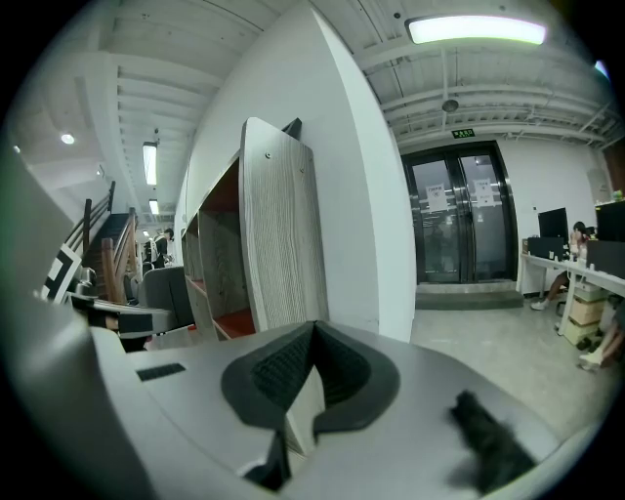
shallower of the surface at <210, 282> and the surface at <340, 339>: the surface at <340, 339>
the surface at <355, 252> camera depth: 21.1 cm
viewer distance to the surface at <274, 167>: 17.1 cm
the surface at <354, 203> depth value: 20.7 cm
